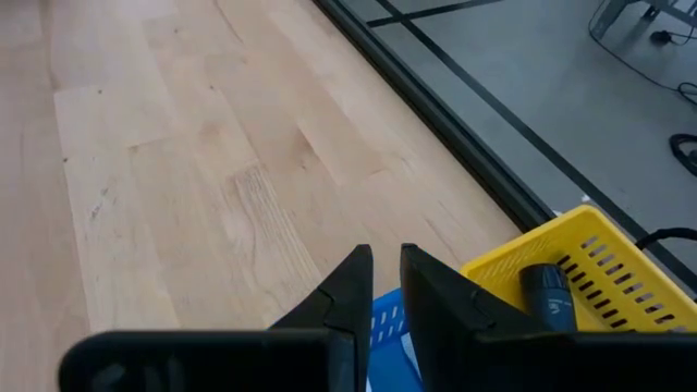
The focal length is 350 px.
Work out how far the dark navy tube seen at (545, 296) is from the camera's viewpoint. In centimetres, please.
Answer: About 21.7 centimeters
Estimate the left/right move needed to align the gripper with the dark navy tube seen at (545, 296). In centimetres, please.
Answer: 11.0 centimeters to the right
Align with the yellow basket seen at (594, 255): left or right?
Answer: Right
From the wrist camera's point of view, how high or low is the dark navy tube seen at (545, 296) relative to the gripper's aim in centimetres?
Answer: 7.8 centimeters down
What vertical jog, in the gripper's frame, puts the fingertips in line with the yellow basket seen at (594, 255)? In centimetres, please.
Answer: 6.0 centimeters down
